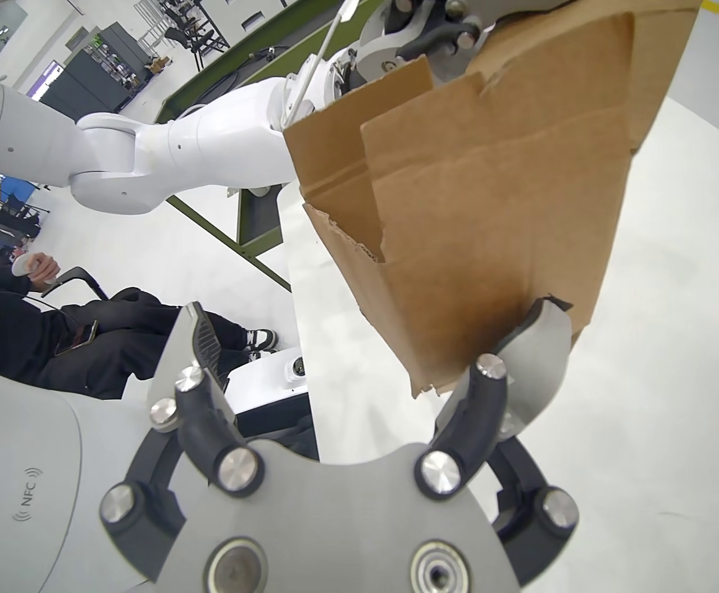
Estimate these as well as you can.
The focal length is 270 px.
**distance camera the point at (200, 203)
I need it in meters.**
1.928 m

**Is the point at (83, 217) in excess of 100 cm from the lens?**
yes

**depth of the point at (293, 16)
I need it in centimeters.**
58.4 cm

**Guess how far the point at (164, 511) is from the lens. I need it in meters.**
0.063 m

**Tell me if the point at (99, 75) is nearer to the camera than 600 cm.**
yes

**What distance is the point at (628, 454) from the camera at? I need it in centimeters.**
20.3 cm

